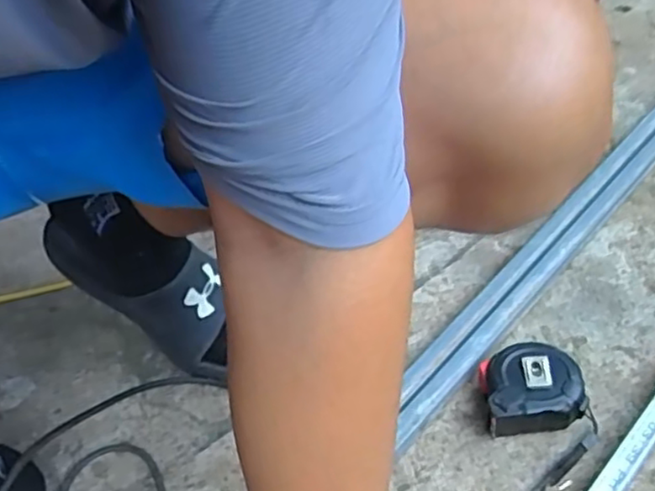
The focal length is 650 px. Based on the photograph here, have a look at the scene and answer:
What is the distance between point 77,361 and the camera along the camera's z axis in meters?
0.676

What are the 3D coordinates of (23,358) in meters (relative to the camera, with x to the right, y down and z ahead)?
(-0.315, 0.119, 0.691)

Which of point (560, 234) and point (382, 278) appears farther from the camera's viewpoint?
point (560, 234)

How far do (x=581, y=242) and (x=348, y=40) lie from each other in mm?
539

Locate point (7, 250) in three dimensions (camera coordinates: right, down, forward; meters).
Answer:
(-0.393, 0.008, 0.825)

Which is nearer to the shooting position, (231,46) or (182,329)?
(231,46)

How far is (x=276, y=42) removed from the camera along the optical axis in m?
0.214

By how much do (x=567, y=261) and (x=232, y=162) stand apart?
521 mm

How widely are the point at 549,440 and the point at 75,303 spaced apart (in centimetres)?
51.7

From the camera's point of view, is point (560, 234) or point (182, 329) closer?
point (182, 329)

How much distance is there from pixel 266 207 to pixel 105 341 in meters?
0.507

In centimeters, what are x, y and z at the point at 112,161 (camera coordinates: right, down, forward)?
(-13.1, -5.0, 40.7)

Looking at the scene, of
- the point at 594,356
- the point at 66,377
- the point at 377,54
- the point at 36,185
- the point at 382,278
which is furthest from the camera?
the point at 66,377

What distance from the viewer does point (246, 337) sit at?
11.32 inches

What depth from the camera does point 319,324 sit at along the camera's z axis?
0.858 feet

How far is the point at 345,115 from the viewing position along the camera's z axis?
23.6cm

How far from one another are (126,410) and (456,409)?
0.310 m

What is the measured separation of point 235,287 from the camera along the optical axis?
288mm

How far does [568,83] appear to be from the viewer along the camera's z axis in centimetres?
28.3

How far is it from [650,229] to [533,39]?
0.513m

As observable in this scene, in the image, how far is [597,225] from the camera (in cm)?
70.8

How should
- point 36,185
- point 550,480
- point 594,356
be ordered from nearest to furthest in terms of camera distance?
point 36,185 < point 550,480 < point 594,356

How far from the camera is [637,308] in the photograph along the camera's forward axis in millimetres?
629
